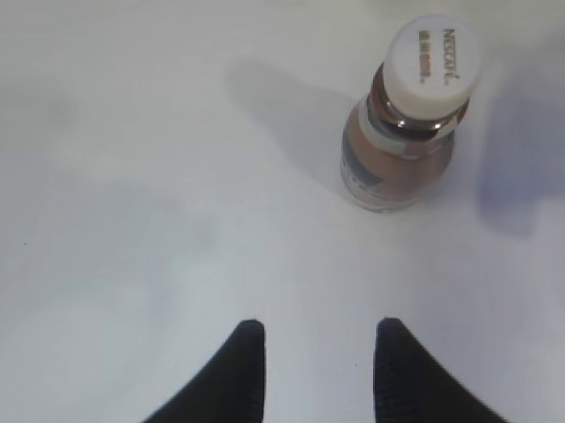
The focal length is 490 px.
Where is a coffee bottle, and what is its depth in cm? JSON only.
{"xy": [406, 121], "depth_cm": 18.4}
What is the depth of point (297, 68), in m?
0.341
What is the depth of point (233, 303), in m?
0.322
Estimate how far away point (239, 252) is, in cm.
32.6
